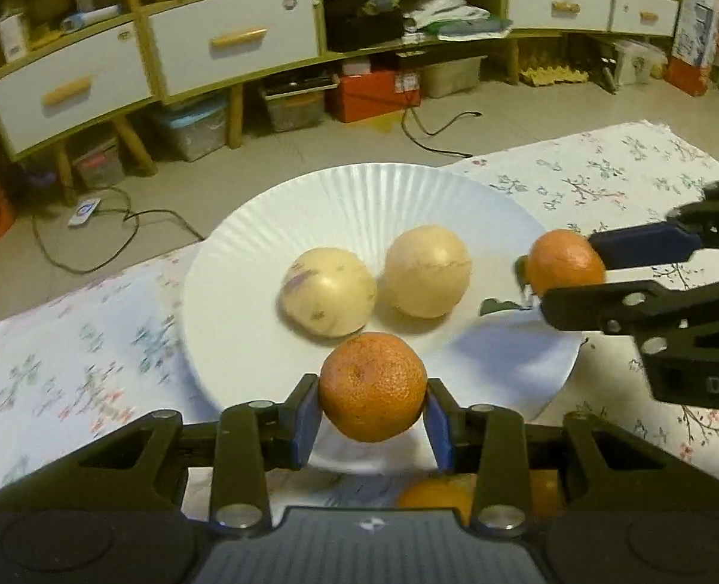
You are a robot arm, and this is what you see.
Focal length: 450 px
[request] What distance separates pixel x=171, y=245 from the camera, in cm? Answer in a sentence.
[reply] From the viewpoint of this photo, pixel x=171, y=245 is 81.8 centimetres away.
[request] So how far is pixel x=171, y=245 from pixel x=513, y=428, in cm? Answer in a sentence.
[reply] Going straight from pixel x=171, y=245 to pixel x=513, y=428 covers 84.1 centimetres.
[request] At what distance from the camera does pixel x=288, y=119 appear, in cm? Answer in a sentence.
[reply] The distance between the camera and pixel x=288, y=119 comes out to 106.2 centimetres.
